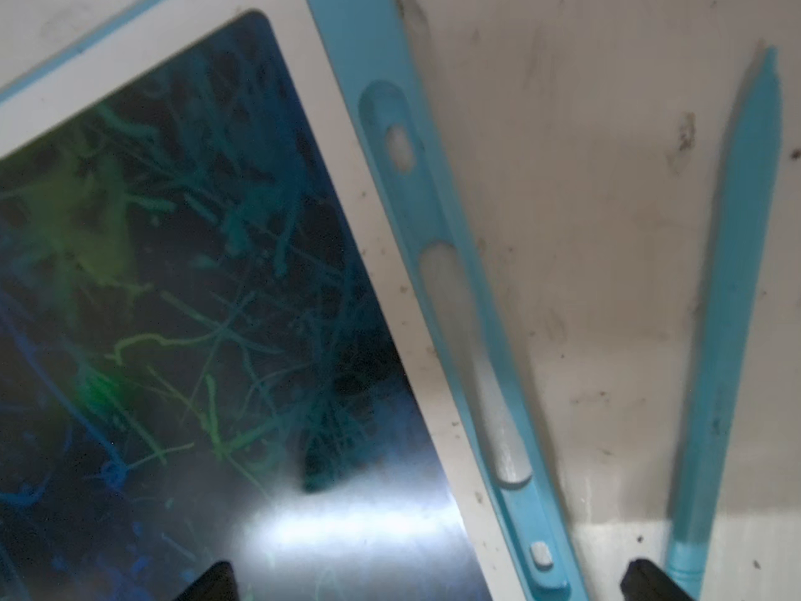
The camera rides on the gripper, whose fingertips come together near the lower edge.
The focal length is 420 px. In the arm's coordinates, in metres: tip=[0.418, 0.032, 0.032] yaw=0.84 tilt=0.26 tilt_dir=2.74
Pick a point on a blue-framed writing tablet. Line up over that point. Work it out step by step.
Blue-framed writing tablet: at (353, 45)
Spot straight below the gripper: (426, 542)
Error right in the image ~ -0.015 m
Error up in the image ~ 0.108 m
Image right, in the arm's axes = (cos(yaw), sin(yaw)) = (cos(0.84), sin(0.84)) = (0.667, 0.745)
Image up, in the arm's axes = (-sin(yaw), cos(yaw)) = (-0.745, 0.667)
Move = error right * image right + error up * image up = -0.015 * (0.667, 0.745) + 0.108 * (-0.745, 0.667) = (-0.090, 0.061) m
Target = tip + move = (0.418, 0.032) + (-0.090, 0.061) = (0.328, 0.093) m
Length of the move = sqrt((-0.090)**2 + 0.061**2) = 0.109 m
Already lined up (within 0.02 m)? 0.109 >= 0.02, so no
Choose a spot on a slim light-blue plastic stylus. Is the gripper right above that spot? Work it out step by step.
Slim light-blue plastic stylus: at (727, 318)
Spot straight below the gripper: (426, 542)
Error right in the image ~ 0.065 m
Error up in the image ~ 0.058 m
Image right, in the arm's axes = (cos(yaw), sin(yaw)) = (cos(0.84), sin(0.84)) = (0.667, 0.745)
Image up, in the arm's axes = (-sin(yaw), cos(yaw)) = (-0.745, 0.667)
Move = error right * image right + error up * image up = 0.065 * (0.667, 0.745) + 0.058 * (-0.745, 0.667) = (0.000, 0.087) m
Target = tip + move = (0.418, 0.032) + (0.000, 0.087) = (0.418, 0.119) m
Length of the move = sqrt(0.000**2 + 0.087**2) = 0.087 m
Lined up (within 0.02 m)? 0.087 >= 0.02, so no
